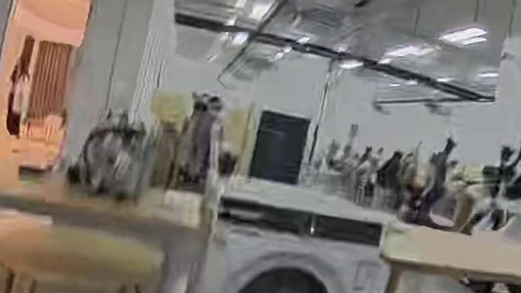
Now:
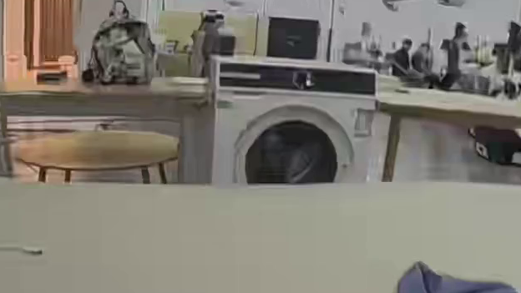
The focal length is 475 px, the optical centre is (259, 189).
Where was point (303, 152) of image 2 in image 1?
[292, 291]
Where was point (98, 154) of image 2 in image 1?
[71, 264]
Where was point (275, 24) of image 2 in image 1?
[265, 119]
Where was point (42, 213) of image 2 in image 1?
out of view
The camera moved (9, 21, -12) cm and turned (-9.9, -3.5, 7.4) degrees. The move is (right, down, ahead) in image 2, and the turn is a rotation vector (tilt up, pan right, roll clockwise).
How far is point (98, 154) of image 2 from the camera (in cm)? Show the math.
Match in image 1: (71, 264)
Lens distortion: too large to triangulate
Depth by eye ~ 186.5 cm
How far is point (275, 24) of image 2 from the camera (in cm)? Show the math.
Match in image 1: (265, 119)
Lens distortion: too large to triangulate
Depth by eye ~ 819.0 cm
